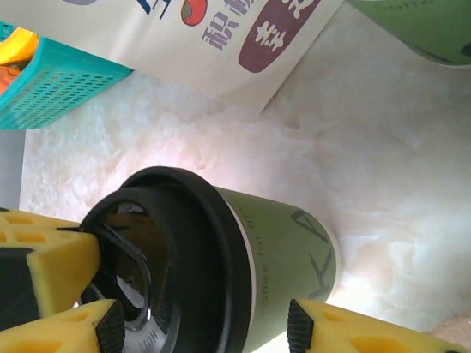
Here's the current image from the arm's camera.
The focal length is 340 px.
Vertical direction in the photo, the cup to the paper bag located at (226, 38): up.
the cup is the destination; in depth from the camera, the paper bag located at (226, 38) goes closer
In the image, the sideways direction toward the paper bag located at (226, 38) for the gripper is right.
